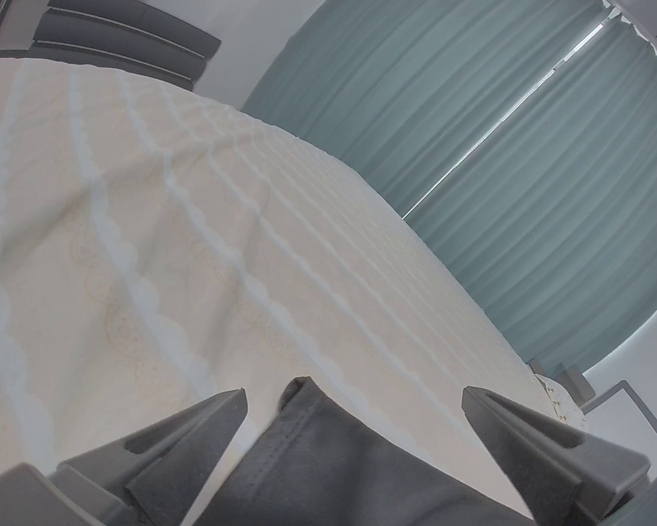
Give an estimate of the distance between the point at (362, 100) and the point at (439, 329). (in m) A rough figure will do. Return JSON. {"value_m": 1.55}
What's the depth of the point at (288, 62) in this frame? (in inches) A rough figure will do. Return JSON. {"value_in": 61}
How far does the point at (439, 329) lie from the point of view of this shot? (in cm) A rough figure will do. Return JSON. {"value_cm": 38}
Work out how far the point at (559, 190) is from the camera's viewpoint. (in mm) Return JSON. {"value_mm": 952}
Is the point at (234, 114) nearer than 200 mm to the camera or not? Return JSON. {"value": false}
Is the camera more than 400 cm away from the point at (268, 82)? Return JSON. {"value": false}
